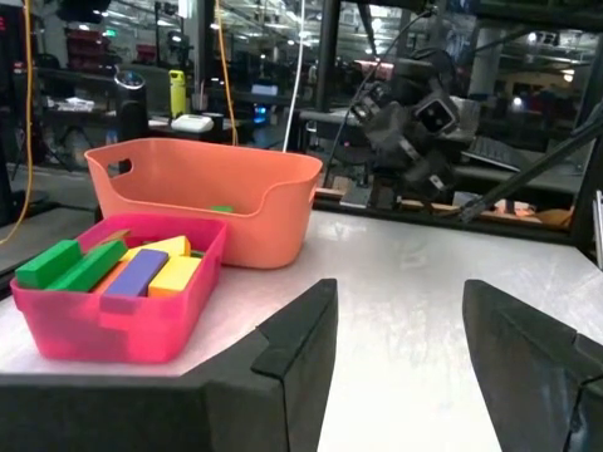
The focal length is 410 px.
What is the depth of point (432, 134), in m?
0.583
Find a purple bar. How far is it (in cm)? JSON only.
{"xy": [130, 284], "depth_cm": 31.8}
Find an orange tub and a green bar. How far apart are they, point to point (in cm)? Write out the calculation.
Orange tub: at (191, 176), depth ≈ 62.8 cm
Green bar: at (49, 265), depth ≈ 31.9 cm
Offset across the image ≈ 11.2 cm
Depth offset = 62.8 − 31.9 = 30.9 cm
Distance = √(offset across the image² + depth offset²) = √(11.2² + 30.9²) = 32.9 cm
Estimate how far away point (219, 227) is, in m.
0.468
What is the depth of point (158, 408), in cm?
3.5
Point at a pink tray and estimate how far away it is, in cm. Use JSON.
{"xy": [88, 327], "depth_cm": 30.6}
